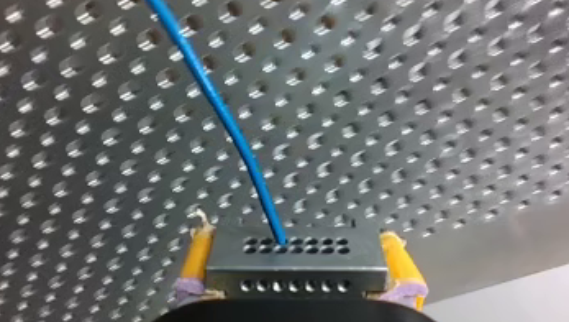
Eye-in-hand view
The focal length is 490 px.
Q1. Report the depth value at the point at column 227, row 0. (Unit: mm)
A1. 228 mm

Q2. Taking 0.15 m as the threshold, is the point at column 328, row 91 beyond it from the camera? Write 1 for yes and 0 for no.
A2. 1

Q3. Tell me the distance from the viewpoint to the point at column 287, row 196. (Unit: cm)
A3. 28.9 cm

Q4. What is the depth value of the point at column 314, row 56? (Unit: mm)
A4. 245 mm

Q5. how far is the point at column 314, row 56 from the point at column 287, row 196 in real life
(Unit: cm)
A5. 8.6 cm

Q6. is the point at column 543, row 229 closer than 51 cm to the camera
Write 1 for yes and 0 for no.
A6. 1

